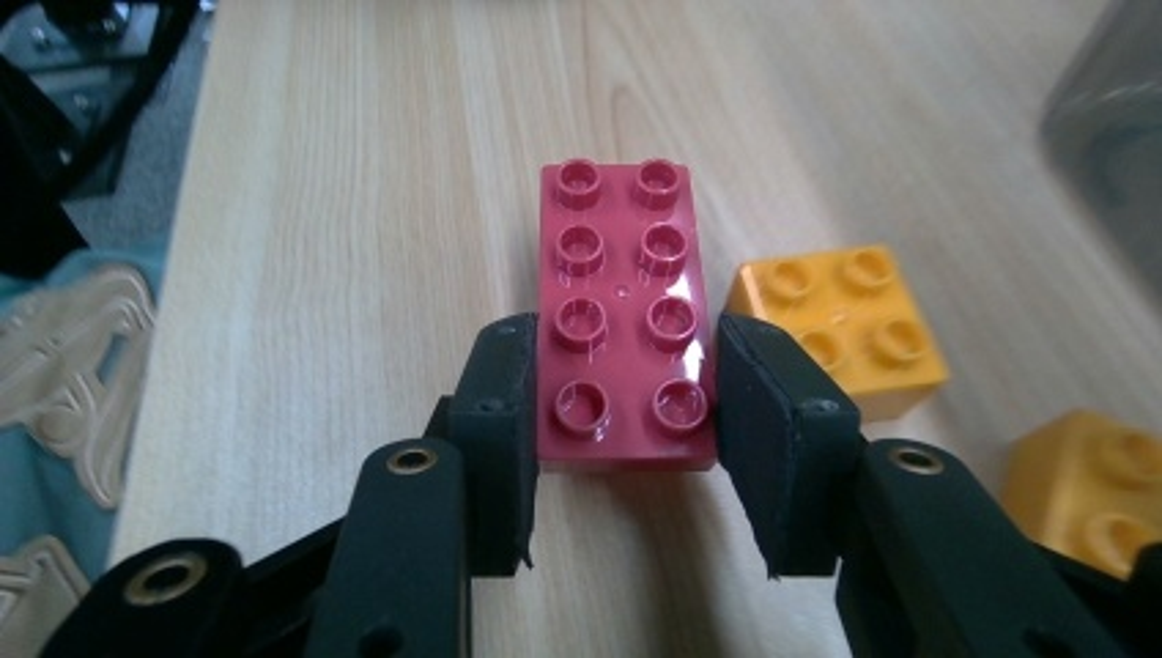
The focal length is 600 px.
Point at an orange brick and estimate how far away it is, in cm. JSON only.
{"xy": [834, 294], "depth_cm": 11.6}
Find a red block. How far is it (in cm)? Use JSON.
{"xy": [623, 327], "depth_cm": 10.4}
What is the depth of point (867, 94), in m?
0.172
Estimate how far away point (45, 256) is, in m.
0.305
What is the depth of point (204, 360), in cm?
13.6
